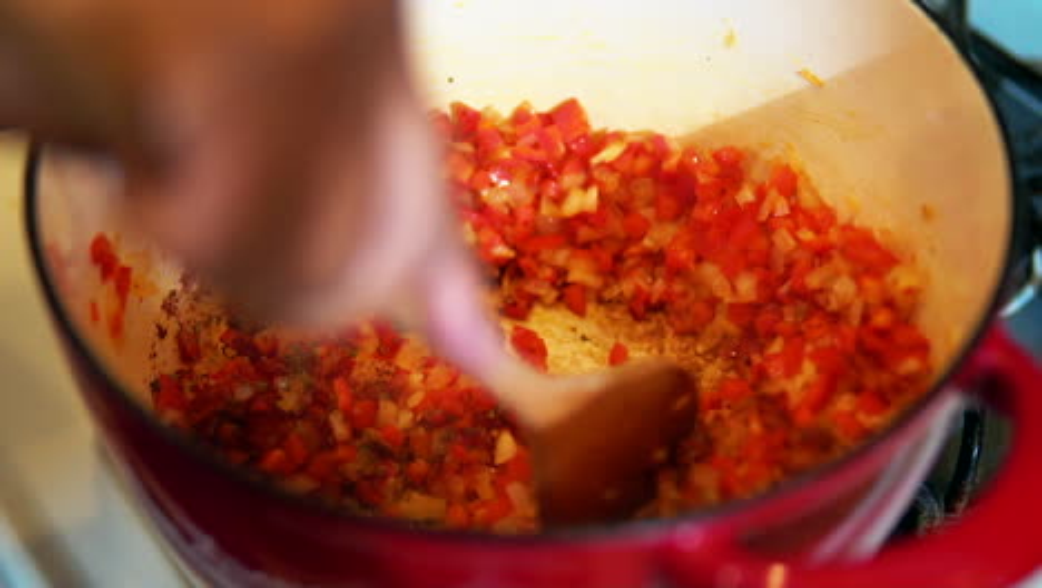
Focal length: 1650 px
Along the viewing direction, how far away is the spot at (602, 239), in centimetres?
About 59.3 centimetres.
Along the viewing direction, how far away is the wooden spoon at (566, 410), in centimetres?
About 46.3 centimetres.
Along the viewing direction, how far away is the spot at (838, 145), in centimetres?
About 56.5 centimetres.
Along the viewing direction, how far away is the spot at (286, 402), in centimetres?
About 54.1 centimetres.
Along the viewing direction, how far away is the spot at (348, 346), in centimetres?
About 56.3 centimetres.
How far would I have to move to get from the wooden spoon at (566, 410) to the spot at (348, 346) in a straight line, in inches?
About 4.9 inches.
